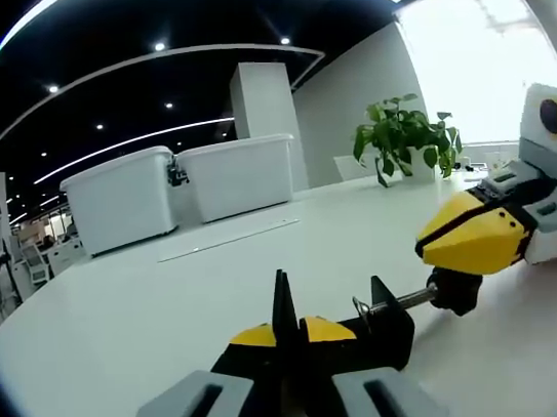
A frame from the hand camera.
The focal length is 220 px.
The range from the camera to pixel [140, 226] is 59.2 cm.
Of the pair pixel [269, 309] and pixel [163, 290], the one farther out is pixel [163, 290].
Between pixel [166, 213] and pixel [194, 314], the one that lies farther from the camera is pixel [166, 213].
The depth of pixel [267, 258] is 27.6 cm.
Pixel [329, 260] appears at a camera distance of 22.9 cm.
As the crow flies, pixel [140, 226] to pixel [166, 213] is 10.3 cm.
